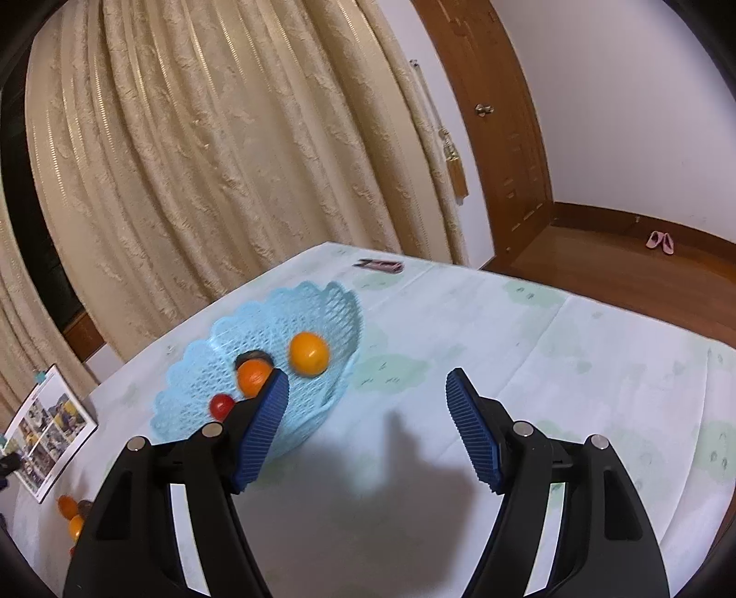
Euclidean the spot at <484, 94>–the basket near <322, 318>:
1.625 m
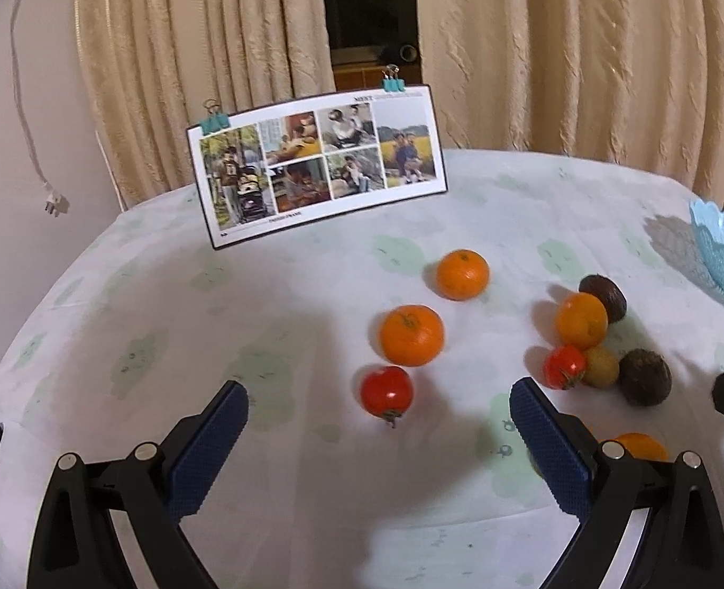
Euclidean the red tomato near <387, 392>–the spot at <392, 272>:
0.135 m
